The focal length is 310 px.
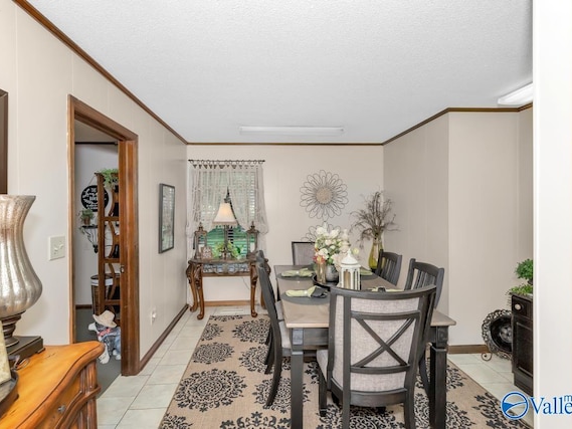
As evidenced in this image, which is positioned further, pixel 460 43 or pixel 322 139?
pixel 322 139

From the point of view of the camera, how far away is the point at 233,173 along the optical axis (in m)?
4.68

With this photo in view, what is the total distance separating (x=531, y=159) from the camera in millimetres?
3076

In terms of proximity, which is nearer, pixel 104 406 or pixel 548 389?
pixel 548 389

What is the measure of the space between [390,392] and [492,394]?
1.44 meters

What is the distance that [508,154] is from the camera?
3.22m

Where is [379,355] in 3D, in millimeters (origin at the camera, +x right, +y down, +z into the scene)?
(518, 781, 1699)

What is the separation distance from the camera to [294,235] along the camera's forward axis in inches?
190

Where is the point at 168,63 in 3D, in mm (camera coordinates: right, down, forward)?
(-832, -1066, 2151)

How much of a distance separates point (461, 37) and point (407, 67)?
0.42 meters

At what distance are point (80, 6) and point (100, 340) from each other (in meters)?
3.03

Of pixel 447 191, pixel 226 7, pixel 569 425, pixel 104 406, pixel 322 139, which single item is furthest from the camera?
pixel 322 139

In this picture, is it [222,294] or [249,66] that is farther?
[222,294]

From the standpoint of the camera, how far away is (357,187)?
4897 millimetres

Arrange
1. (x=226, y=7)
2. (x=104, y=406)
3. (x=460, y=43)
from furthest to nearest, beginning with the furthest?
1. (x=104, y=406)
2. (x=460, y=43)
3. (x=226, y=7)

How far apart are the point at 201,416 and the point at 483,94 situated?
356cm

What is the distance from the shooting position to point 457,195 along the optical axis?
3.20 m

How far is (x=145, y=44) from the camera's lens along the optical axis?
189 cm

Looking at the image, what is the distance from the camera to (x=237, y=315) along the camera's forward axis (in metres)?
4.34

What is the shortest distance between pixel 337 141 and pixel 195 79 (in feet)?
8.84

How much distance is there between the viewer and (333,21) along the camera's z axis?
1.68 m

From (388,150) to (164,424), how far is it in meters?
4.32

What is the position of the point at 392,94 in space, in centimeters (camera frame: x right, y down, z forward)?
(97, -109, 279)
